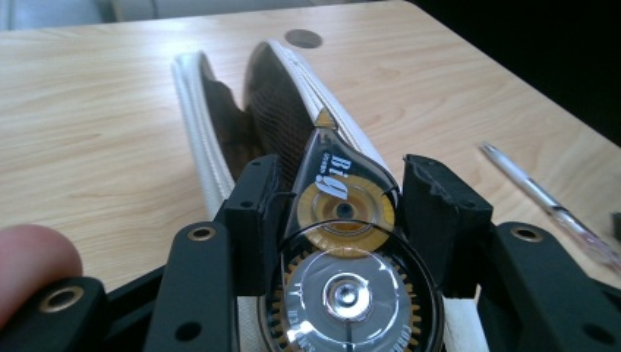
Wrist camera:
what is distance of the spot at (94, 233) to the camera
205 mm
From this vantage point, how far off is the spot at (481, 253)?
71 mm
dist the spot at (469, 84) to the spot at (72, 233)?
436 mm
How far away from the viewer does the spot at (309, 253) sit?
89 mm
